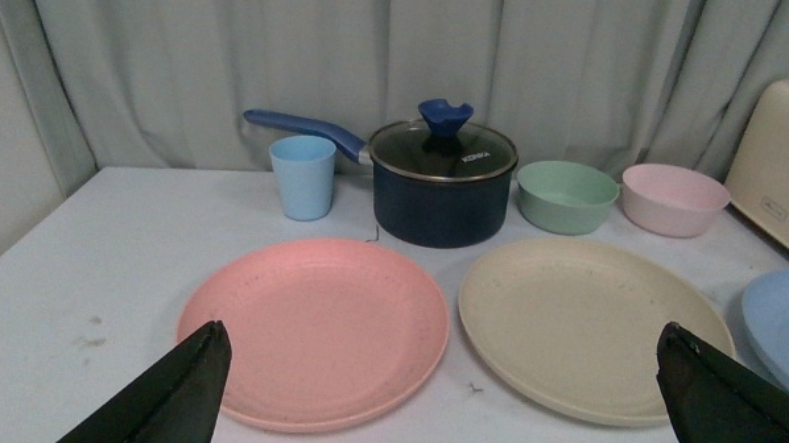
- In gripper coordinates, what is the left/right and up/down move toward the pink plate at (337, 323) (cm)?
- left by 5.1cm; down by 24.8cm
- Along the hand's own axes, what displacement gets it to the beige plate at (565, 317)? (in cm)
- right by 15.7cm; down by 25.1cm; forward by 29.2cm
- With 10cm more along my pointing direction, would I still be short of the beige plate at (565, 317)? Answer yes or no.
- yes
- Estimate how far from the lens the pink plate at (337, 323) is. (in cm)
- 46.9cm
